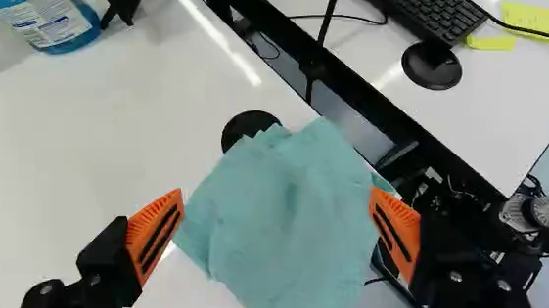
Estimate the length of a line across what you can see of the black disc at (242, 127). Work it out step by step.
True size ≈ 7.8 cm
Edge pixels: (221, 138), (270, 114)
Size in pixels = √((270 - 221)² + (138 - 114)²) = 55 px
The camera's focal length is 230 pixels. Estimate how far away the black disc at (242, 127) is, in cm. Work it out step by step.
Depth = focal length × true size / size in pixels = 230 × 7.8 / 55 = 32.6 cm
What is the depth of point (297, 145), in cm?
30.2
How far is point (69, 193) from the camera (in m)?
0.306
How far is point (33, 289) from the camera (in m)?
0.097
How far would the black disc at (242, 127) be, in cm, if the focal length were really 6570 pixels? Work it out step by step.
Depth = focal length × true size / size in pixels = 6570 × 7.8 / 55 = 931.7 cm
